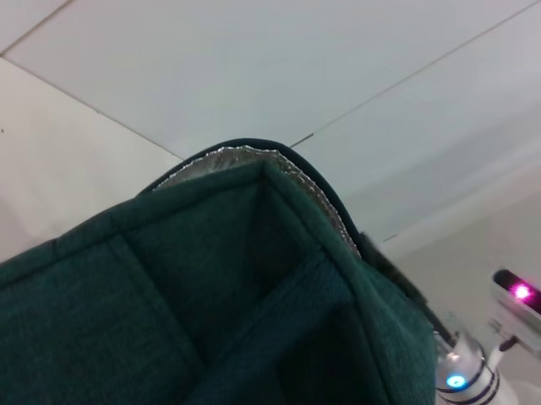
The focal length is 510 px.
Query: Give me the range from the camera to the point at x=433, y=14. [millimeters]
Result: 549 mm
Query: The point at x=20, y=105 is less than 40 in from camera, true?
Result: yes
